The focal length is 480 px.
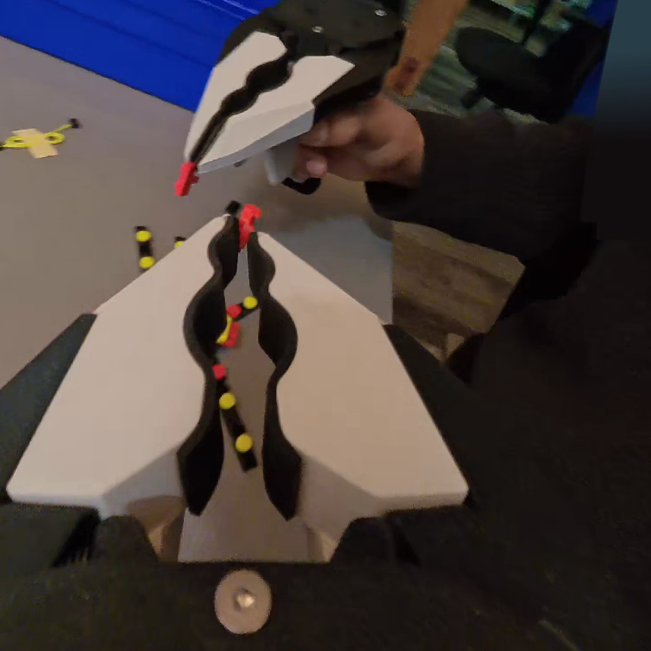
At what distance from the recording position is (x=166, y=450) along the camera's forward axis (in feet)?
0.227

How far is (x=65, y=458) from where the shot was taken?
0.217 ft

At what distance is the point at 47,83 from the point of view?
1.188ft

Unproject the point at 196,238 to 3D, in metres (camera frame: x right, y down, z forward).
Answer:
(-0.033, -0.022, 0.117)

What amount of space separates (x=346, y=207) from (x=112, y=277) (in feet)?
0.785

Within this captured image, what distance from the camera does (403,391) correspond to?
8.4 centimetres

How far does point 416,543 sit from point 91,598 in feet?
0.126

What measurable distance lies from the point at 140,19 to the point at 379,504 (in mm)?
438

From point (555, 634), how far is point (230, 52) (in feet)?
0.875

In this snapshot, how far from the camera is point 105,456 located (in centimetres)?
6.7

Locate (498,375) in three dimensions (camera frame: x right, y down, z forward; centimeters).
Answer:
(10.3, 2.8, 32.2)

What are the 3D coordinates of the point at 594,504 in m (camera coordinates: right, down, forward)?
(0.116, 0.078, 0.247)

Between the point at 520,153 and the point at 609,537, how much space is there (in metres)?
0.267

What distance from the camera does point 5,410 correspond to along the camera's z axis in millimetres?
71

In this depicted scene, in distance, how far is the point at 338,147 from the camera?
324 millimetres

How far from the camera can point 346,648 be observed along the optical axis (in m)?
0.051

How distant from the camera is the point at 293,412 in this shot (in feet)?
0.256
